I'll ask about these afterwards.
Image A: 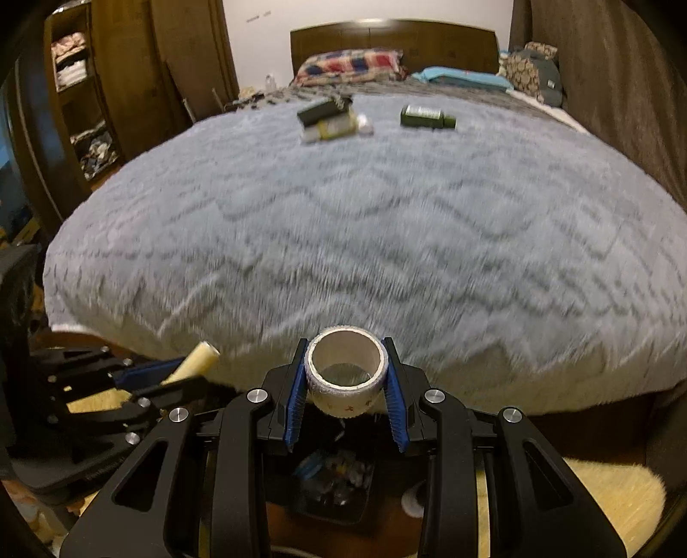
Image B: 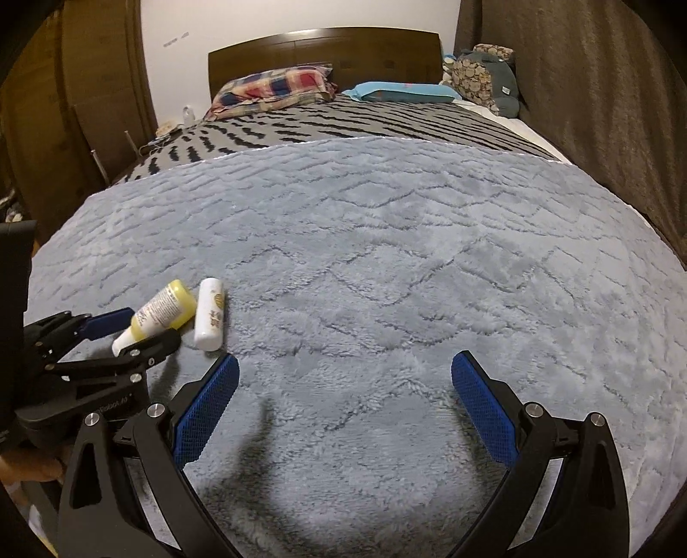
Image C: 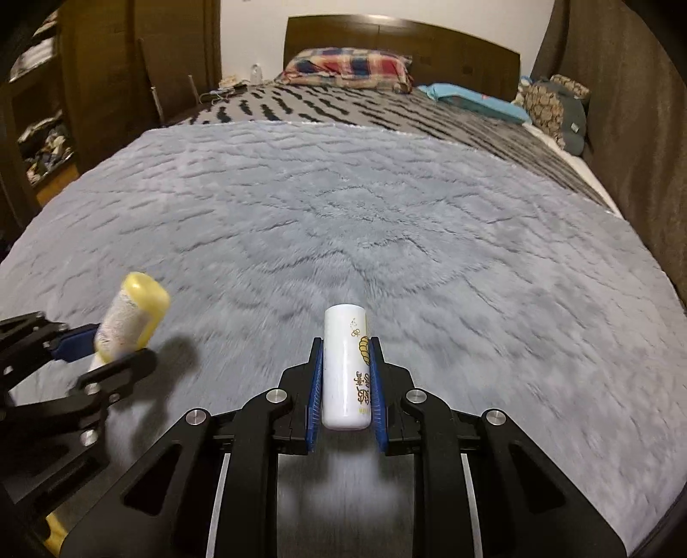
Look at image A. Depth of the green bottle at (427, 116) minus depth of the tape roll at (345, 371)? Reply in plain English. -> Looks like 7 inches.
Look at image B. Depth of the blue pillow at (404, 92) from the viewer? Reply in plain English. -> Maybe 40 inches.
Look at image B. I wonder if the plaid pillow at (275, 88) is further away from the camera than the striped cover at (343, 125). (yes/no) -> Yes
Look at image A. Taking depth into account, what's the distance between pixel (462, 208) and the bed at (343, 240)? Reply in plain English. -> Straight line: 3 inches.
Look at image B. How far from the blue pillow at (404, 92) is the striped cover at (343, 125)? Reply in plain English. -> The distance is about 27 inches.
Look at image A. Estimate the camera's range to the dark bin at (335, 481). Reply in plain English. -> 16 inches or so.
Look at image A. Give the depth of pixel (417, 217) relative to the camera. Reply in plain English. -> It's 7 inches away.
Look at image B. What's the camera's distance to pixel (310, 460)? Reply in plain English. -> About 4 inches from the camera.
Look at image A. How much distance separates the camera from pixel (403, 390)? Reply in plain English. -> That's 3 inches.
